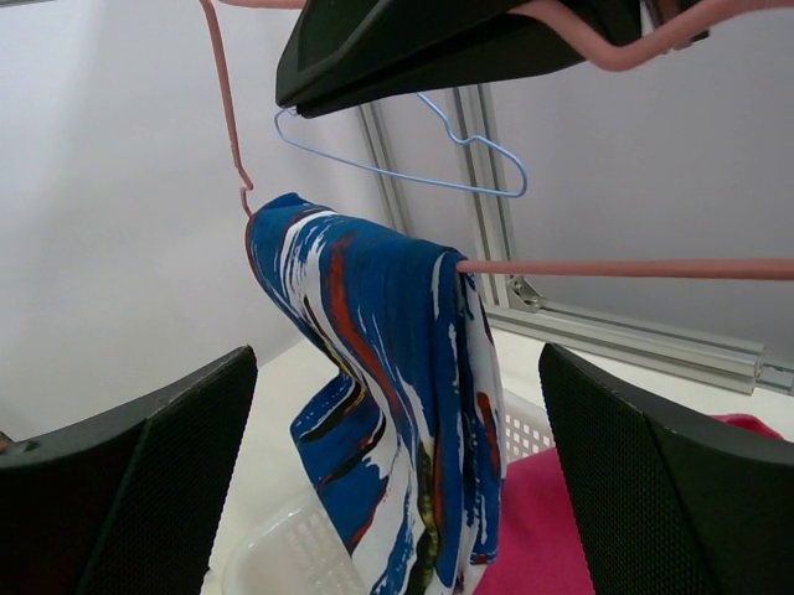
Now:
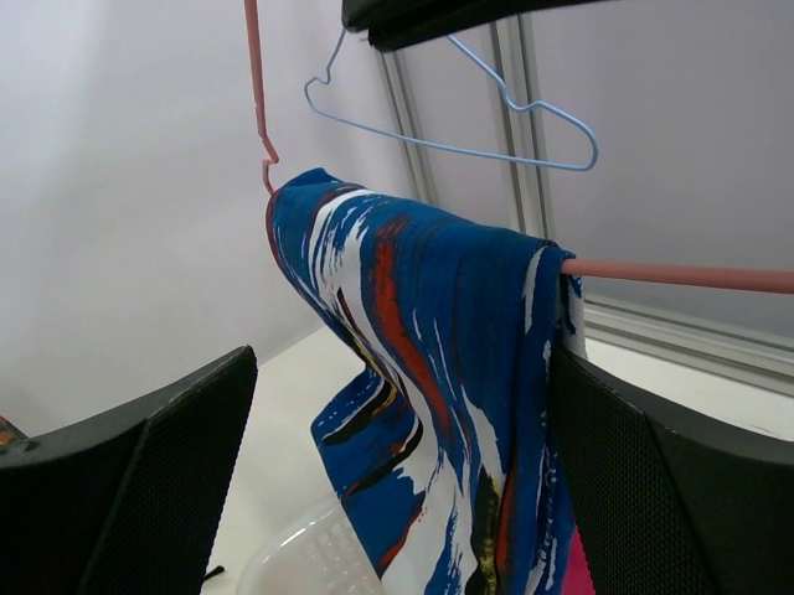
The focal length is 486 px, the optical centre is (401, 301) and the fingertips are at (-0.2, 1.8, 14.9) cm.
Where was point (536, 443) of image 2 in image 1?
[452, 407]
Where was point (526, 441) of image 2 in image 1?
[444, 407]
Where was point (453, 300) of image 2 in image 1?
[384, 297]
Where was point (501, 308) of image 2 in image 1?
[416, 300]
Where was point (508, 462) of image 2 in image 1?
[434, 427]
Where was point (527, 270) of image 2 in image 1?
[433, 270]
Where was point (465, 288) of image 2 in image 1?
[391, 287]
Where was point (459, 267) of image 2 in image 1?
[387, 270]
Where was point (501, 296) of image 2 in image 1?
[416, 291]
